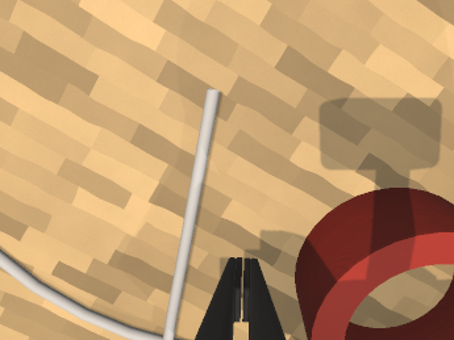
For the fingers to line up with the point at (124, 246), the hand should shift 7 cm to the left.
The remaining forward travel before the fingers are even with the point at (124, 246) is 5 cm.
